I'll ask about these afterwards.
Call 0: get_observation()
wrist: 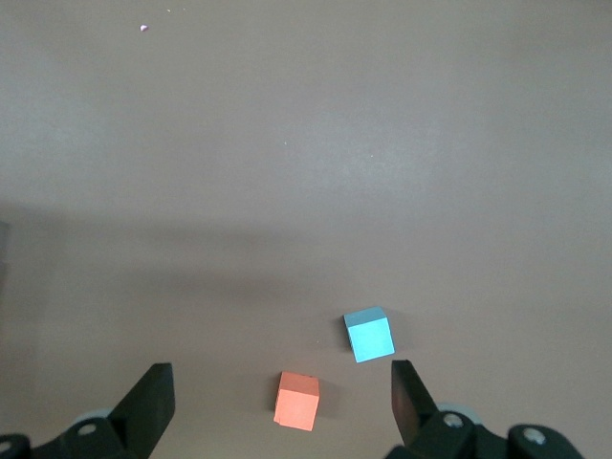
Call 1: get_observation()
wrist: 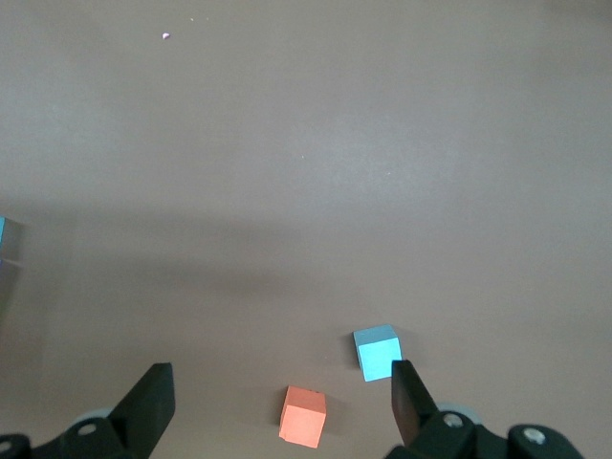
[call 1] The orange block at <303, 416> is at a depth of 565 mm.
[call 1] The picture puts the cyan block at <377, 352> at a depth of 552 mm.
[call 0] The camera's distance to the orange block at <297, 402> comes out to 570 mm.
